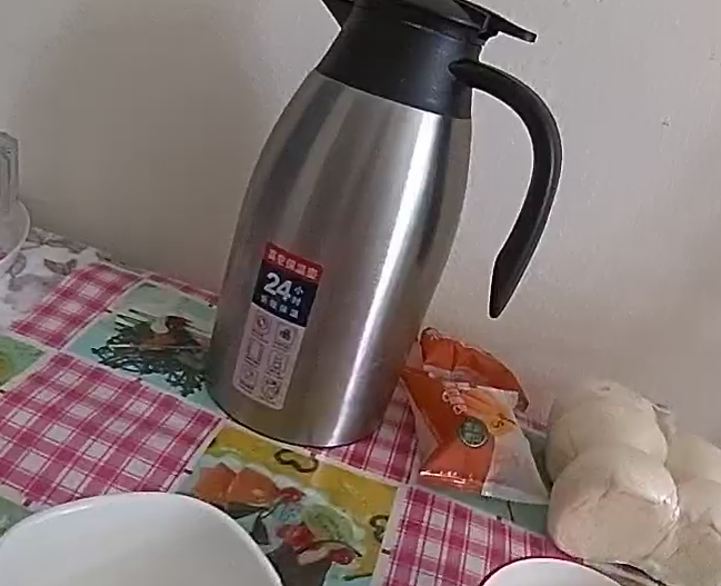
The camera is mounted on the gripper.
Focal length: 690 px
Determine whether the flask at <348, 239> is positioned at a distance of less than 0.19m from the camera.
A. No
B. Yes
-> A. No
Taking 0.74m as the threshold, is the spot at <374, 534> beyond it from the camera?
A. Yes
B. No
-> B. No
If you measured from the camera, how much farther would the spot at <492, 112> be than the spot at <530, 98>?
A. 0.141m
B. 0.075m
-> A. 0.141m
